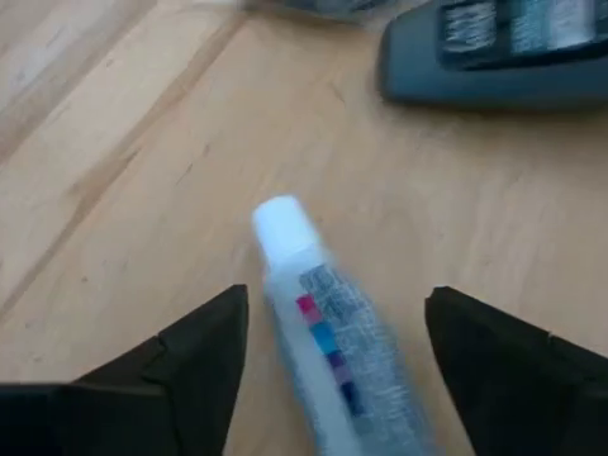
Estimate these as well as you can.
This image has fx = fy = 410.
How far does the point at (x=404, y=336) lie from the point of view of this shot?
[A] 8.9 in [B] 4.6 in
[B] 4.6 in
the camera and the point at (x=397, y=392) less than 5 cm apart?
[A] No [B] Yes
[A] No
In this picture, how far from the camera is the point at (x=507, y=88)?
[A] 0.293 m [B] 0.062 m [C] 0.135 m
[C] 0.135 m
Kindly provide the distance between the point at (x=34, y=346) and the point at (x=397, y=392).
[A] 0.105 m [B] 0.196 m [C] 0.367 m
[A] 0.105 m
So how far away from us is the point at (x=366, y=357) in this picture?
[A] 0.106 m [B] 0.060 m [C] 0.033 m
[A] 0.106 m
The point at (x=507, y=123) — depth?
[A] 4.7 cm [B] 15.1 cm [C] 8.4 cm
[B] 15.1 cm
